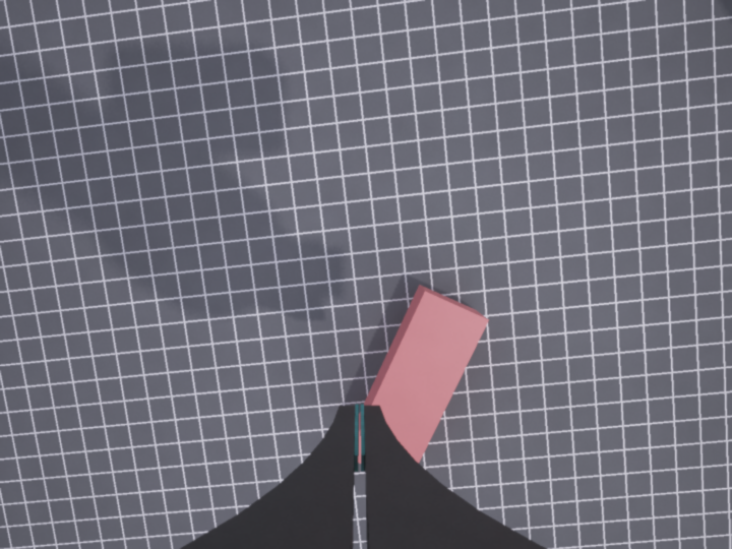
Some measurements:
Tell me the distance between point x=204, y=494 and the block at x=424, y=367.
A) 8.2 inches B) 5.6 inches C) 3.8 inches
B

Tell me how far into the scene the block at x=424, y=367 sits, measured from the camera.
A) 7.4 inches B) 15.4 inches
A

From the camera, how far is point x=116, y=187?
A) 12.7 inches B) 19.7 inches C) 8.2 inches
C

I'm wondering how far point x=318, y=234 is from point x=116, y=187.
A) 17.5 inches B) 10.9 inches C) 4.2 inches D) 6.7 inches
C

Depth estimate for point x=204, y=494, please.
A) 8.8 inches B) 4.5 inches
A

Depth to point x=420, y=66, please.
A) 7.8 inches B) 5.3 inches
A

